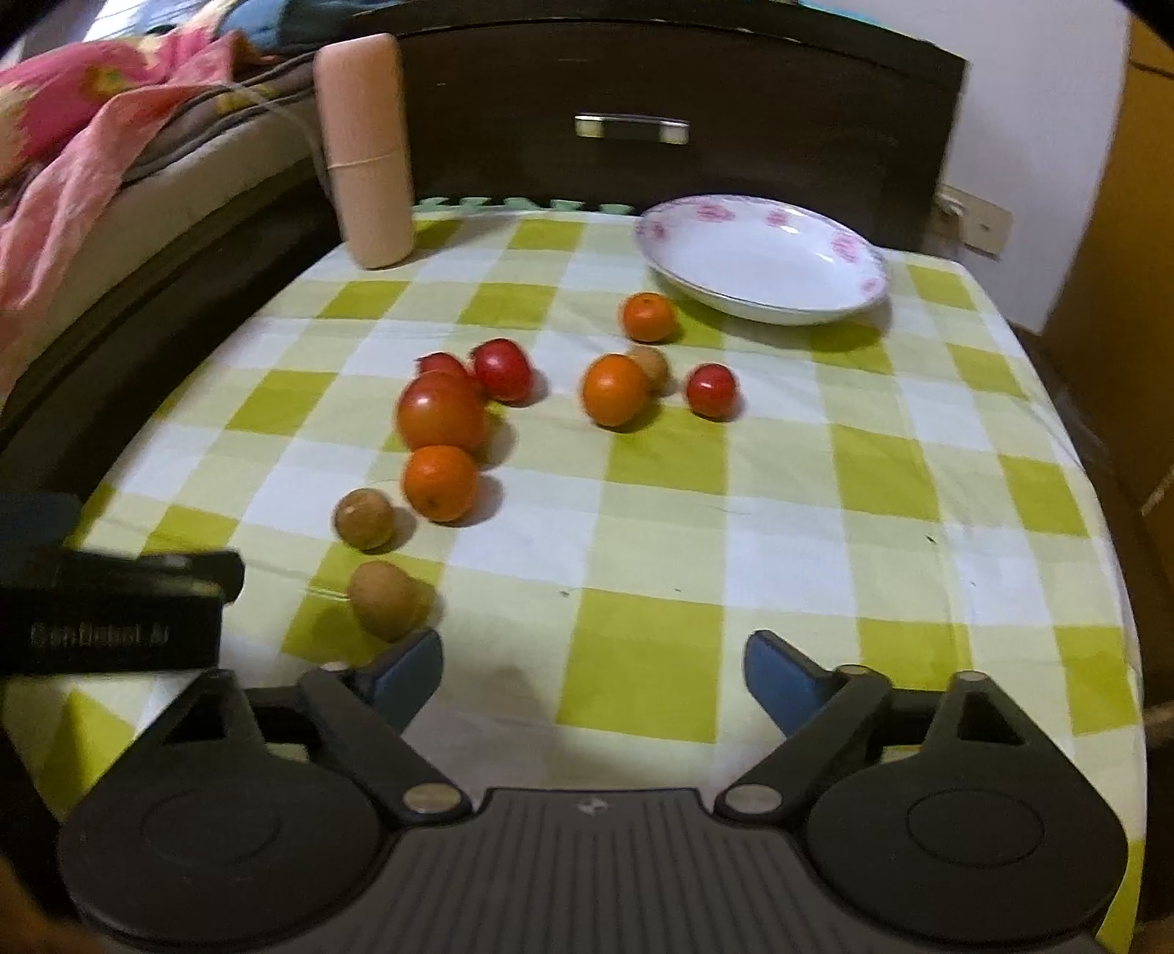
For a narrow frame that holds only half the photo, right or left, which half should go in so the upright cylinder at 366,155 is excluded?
Right.

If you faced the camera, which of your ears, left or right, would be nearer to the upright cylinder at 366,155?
Right.

